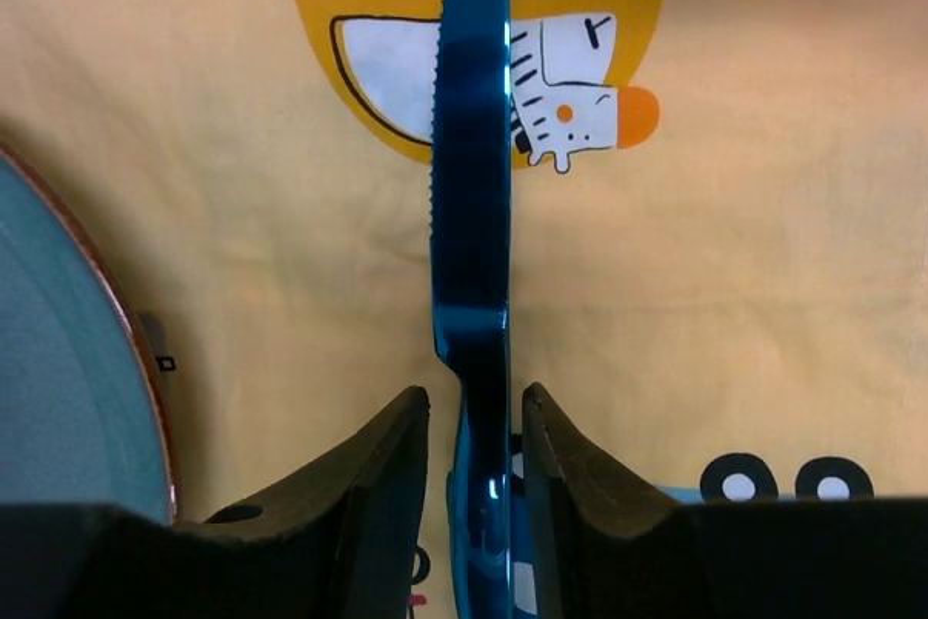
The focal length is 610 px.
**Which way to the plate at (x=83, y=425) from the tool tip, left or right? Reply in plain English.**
From the hand's current position, the plate at (x=83, y=425) is to the left.

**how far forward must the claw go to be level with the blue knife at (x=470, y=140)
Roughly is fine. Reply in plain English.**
Only counting the approach direction, the blue knife at (x=470, y=140) is forward of the fingertip plane by 41 mm.

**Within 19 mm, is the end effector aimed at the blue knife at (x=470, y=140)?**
No.

